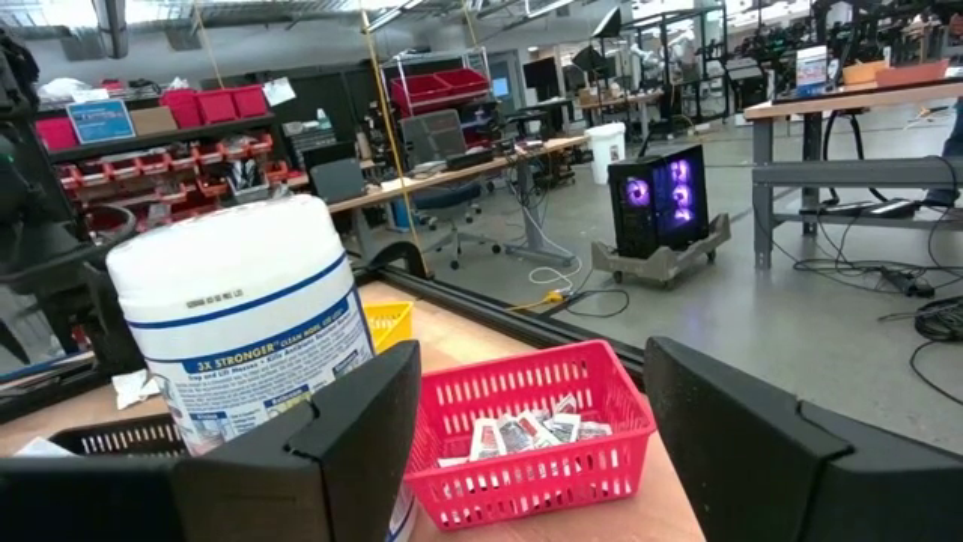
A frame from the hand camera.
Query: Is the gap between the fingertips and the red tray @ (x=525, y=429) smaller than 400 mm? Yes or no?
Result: yes
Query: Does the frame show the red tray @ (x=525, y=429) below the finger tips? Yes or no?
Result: yes
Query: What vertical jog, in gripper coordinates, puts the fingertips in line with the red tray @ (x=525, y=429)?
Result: 162 mm down
